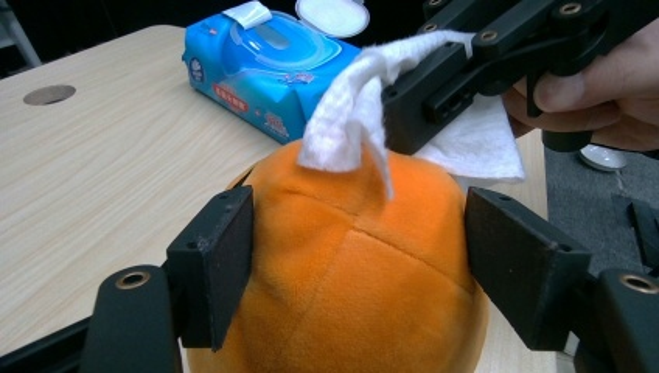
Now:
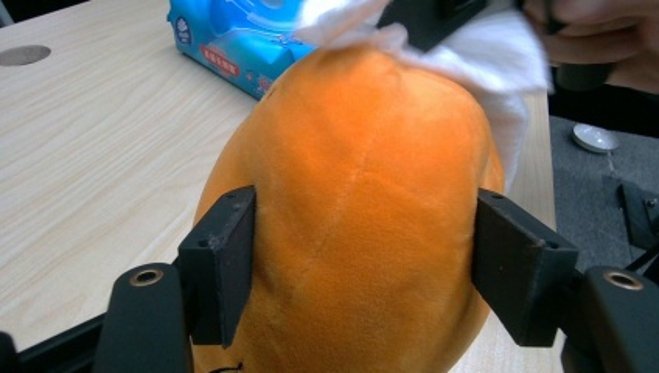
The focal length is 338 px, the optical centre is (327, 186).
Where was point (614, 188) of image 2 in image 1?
[624, 207]
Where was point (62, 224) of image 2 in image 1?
[86, 255]
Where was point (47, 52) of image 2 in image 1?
[72, 90]
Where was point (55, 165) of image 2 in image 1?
[79, 199]
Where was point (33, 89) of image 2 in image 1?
[60, 126]
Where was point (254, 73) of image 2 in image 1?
[262, 110]
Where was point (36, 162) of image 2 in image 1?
[62, 196]
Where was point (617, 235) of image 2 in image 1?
[630, 255]
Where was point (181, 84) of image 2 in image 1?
[194, 119]
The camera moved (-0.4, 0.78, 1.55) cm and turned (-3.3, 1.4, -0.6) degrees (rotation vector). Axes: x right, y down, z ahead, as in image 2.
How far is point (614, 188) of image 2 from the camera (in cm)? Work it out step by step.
Same point in image 1: (624, 207)
Lens distortion: small
Corrected for the turn = (624, 207) rotated by (3.3, -1.4, 0.6) degrees = (609, 190)
Disparity in x = 609 - 614 = -5 px, too small to triangulate
Depth by eye: about 117.1 cm
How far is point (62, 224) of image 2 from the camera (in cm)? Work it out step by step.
Same point in image 1: (86, 255)
Lens distortion: small
Corrected for the turn = (86, 255) rotated by (3.3, -1.4, 0.6) degrees = (75, 233)
Disparity in x = 75 - 62 = 13 px
Pixels from centre = 75 - 327 = -252 px
Depth = (focal length * move right - pixels from centre * move ahead) / disparity = (338 * (-0.4) - (-252) * 1.55) / 13 = (-135.2 - (-390.6)) / 13 = 255.4 / 13 = 19.6 cm
